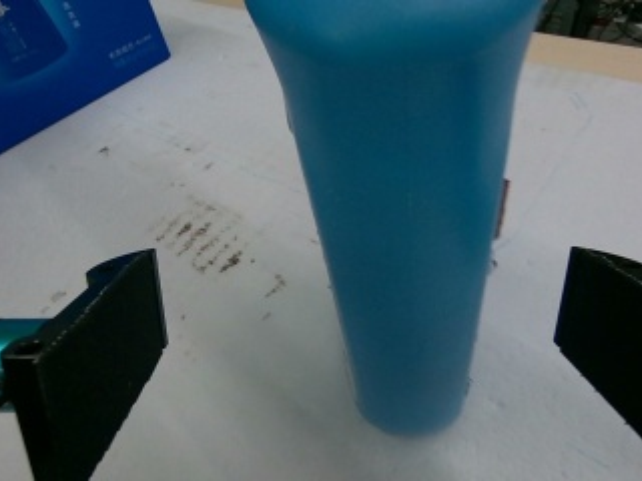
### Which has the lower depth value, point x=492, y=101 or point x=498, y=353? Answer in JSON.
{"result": "point x=492, y=101"}

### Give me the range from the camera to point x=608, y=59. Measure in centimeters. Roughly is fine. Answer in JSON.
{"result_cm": 34}

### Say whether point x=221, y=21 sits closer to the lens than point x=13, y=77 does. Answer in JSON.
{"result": false}

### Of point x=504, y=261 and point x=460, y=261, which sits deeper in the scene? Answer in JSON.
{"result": "point x=504, y=261"}

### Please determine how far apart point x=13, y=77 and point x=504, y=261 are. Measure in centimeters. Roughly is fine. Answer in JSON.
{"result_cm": 39}

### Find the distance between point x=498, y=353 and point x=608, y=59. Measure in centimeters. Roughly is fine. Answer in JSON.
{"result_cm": 29}

